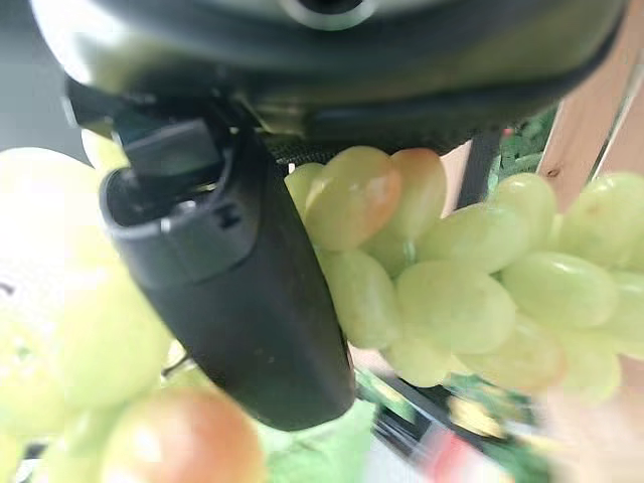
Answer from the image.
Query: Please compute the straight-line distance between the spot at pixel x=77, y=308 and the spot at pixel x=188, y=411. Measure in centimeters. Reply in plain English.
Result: About 3.0 centimetres apart.
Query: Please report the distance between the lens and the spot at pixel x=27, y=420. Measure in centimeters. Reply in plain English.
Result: It's roughly 6.6 centimetres from the lens.
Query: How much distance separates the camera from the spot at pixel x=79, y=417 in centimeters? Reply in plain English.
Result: Somewhere near 6.6 centimetres.
